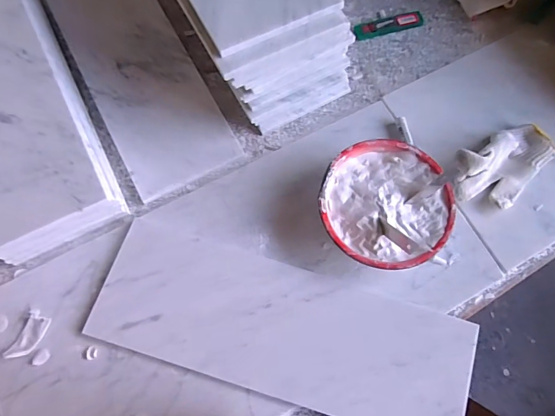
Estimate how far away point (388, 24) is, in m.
0.640
